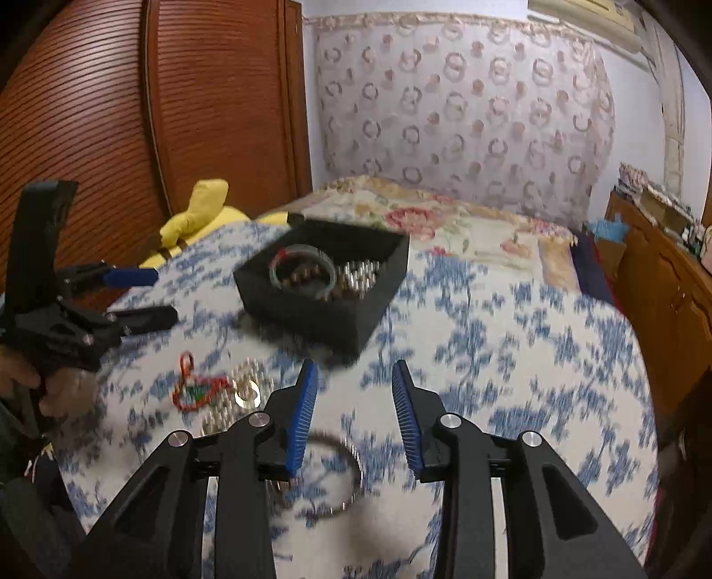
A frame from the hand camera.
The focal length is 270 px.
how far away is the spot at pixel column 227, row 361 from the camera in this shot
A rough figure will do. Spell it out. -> twenty-three centimetres
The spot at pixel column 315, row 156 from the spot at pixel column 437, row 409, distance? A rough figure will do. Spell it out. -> two hundred forty-three centimetres
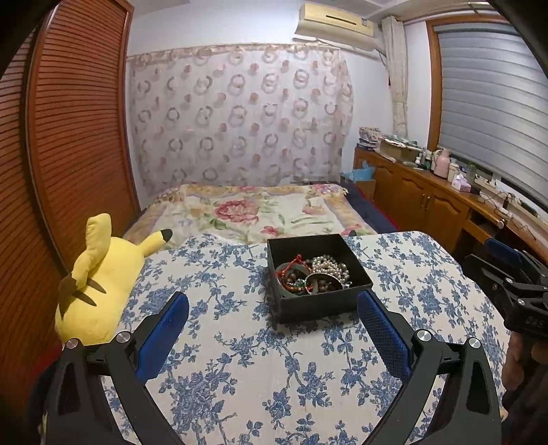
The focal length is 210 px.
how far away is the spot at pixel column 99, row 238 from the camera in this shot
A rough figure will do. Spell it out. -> forty-three centimetres
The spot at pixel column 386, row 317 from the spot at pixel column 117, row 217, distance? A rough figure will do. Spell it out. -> one hundred twenty-three centimetres
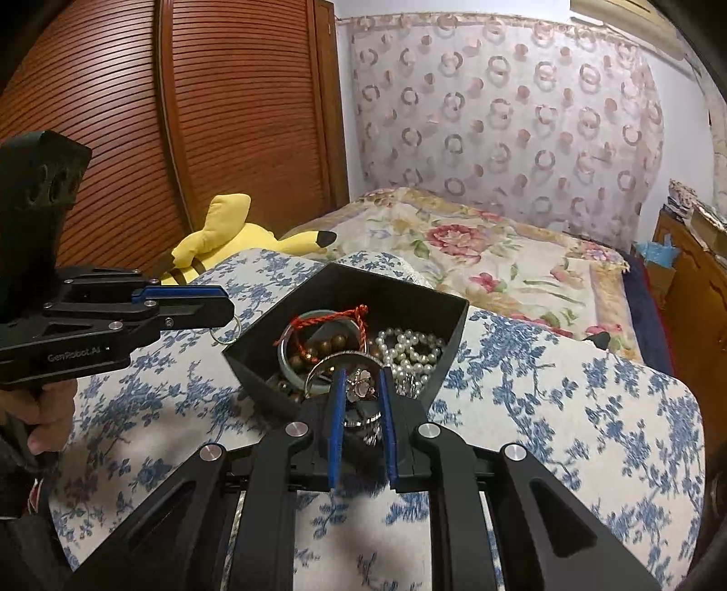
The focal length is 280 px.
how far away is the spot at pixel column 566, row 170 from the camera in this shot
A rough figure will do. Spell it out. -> one hundred thirty-one centimetres
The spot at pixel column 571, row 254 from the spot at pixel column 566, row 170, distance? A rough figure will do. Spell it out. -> ninety-four centimetres
